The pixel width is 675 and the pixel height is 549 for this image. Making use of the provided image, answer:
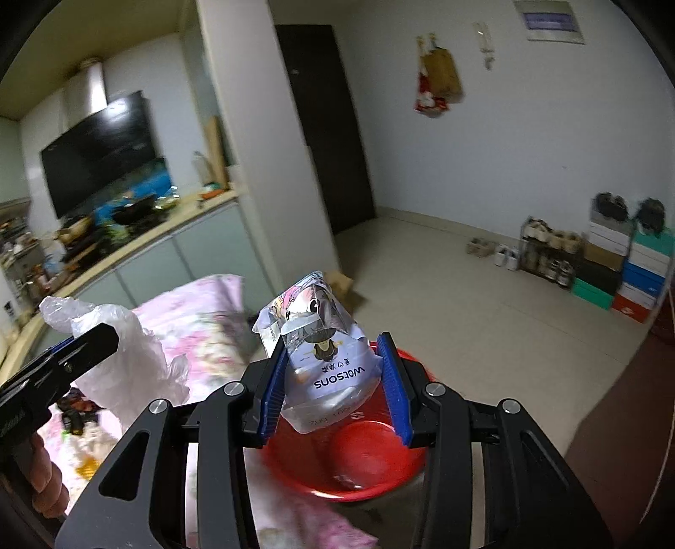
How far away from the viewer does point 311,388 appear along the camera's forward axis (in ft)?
0.325

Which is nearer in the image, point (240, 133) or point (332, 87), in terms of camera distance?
point (240, 133)

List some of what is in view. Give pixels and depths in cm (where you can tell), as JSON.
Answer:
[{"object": "red mesh basket", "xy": [363, 469]}, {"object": "floral tablecloth", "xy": [203, 321], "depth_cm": 42.9}]

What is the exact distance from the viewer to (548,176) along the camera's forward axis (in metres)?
1.064

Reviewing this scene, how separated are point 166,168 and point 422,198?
6.509 ft

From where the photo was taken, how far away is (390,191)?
2.286m

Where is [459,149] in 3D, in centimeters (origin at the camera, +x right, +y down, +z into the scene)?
(86.8, -89.3, 151.3)

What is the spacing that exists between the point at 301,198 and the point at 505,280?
4.021 feet

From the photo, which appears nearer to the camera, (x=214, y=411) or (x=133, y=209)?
(x=214, y=411)

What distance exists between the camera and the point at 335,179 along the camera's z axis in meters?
2.188

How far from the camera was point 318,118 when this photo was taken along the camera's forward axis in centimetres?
188.4

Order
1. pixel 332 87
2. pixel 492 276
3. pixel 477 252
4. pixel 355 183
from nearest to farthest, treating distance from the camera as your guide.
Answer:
pixel 492 276 < pixel 477 252 < pixel 332 87 < pixel 355 183

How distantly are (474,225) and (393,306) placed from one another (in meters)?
0.987

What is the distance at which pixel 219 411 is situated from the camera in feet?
0.208

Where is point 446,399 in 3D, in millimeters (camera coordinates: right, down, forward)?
(34, 38, 69)

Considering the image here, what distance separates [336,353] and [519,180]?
176.1 centimetres

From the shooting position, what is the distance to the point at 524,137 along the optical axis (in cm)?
107.3

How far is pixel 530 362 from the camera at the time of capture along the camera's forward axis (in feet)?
2.727
